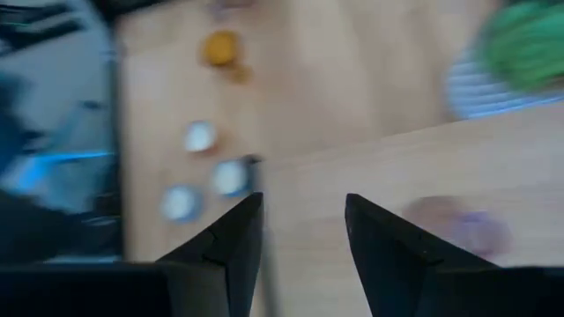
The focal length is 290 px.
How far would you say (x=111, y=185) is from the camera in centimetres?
52.5

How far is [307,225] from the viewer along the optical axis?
317 mm

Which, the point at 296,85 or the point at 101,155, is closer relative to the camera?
the point at 296,85

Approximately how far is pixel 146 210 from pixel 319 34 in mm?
454

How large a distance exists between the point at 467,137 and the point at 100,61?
699 mm

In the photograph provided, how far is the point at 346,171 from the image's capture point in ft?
1.052

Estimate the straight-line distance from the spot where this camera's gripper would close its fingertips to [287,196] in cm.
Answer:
22.1

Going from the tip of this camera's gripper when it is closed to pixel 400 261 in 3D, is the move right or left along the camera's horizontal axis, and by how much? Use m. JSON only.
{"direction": "right", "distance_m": 0.018}

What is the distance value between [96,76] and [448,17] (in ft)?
2.291

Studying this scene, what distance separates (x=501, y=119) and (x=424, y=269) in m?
0.320

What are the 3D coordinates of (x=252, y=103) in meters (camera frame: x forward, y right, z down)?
(0.524, -0.052, -0.098)

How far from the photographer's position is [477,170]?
29.3cm

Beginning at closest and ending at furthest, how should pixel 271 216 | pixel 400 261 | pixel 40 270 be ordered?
pixel 40 270, pixel 400 261, pixel 271 216

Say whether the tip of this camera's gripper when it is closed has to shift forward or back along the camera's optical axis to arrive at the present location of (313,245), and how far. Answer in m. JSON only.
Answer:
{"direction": "forward", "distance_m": 0.203}

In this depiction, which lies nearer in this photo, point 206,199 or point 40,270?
point 40,270

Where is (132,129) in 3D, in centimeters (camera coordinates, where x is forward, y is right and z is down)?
(56.9, -29.5, -5.4)

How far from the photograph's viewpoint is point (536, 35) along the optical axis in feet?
0.982

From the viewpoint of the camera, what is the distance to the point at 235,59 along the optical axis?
451 millimetres

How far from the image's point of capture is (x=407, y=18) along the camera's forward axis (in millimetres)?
492

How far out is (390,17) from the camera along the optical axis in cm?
50.0

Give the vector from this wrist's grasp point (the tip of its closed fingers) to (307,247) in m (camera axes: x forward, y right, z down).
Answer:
(0.203, 0.019, 0.081)

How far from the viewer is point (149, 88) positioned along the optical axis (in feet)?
1.904

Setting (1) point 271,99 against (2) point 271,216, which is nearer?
(2) point 271,216

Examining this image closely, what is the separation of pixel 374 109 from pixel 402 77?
2.85 inches

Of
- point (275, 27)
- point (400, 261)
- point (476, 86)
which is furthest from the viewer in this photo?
point (275, 27)

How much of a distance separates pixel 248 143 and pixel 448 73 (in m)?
0.349

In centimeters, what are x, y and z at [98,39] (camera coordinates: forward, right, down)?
(58.2, -37.4, -24.2)
